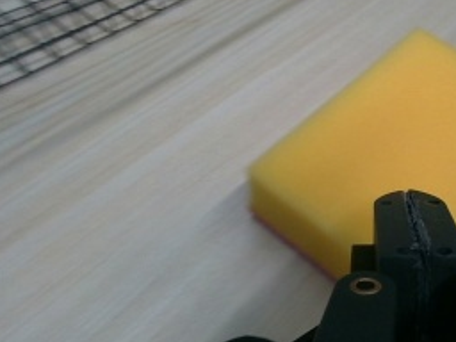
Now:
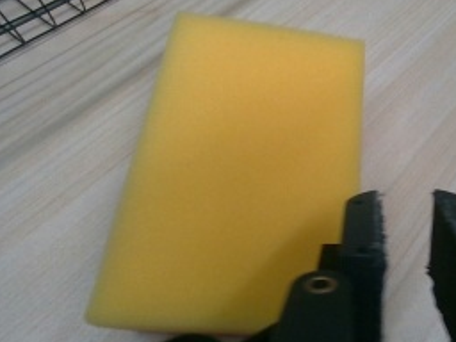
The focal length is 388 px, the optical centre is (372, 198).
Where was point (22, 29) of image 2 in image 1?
[83, 35]
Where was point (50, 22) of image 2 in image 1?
[109, 30]
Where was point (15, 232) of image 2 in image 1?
[74, 195]
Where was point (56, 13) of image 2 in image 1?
[115, 22]
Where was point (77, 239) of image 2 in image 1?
[127, 202]
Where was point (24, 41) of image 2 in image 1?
[86, 44]
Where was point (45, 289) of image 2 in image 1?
[98, 243]
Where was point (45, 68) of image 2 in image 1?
[104, 64]
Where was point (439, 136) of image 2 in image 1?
hidden
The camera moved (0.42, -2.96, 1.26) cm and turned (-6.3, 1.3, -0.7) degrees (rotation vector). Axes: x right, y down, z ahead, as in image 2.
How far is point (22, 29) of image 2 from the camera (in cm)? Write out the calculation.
Match in image 1: (83, 35)
Lens distortion: small
Without the rotation = (83, 35) rotated by (6.3, -1.3, 0.7) degrees = (55, -25)
Disparity in y = -25 - 29 = -54 px
Pixels from centre = -25 - 198 = -223 px
Depth = (focal length * move down - pixels from centre * move ahead) / disparity = (388 * (-2.96) - (-223) * 1.26) / (-54) = (-1148.48 - (-280.98)) / (-54) = -867.5 / (-54) = 16.1 cm
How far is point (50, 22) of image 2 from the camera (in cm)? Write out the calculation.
Match in image 1: (109, 30)
Lens distortion: small
Without the rotation = (109, 30) rotated by (6.3, -1.3, 0.7) degrees = (83, -30)
Disparity in y = -30 - 22 = -52 px
Pixels from centre = -30 - 198 = -228 px
Depth = (focal length * move down - pixels from centre * move ahead) / disparity = (388 * (-2.96) - (-228) * 1.26) / (-52) = (-1148.48 - (-287.28)) / (-52) = -861.2 / (-52) = 16.6 cm
